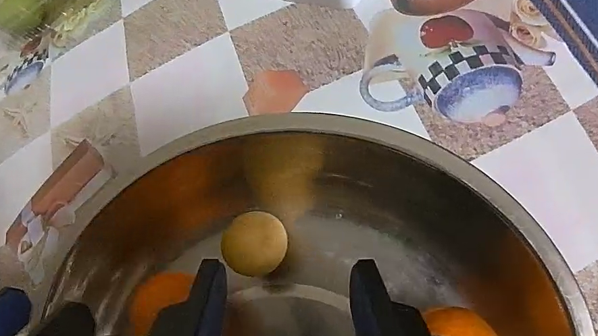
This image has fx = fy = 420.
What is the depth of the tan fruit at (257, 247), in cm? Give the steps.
Actual span ≈ 2.5 cm
Endpoints: (231, 223), (279, 266)
Span in pixels = √((279 − 231)² + (266 − 223)²) = 64 px
Depth = focal length × actual span / span in pixels = 420 × 2.5 / 64 = 16.4 cm
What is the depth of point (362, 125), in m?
0.142
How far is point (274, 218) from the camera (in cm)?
16.6
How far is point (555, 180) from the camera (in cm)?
14.2
